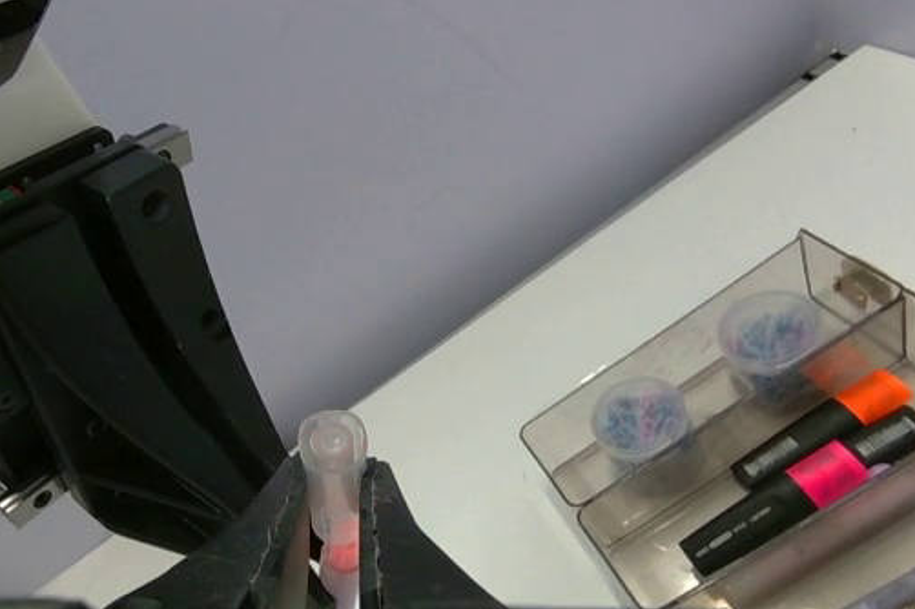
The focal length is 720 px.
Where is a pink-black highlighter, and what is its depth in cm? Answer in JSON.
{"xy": [835, 471], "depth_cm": 39.5}
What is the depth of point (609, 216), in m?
0.696
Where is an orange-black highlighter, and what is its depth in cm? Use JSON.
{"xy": [881, 394], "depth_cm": 42.1}
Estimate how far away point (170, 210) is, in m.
0.169
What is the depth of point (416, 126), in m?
0.583
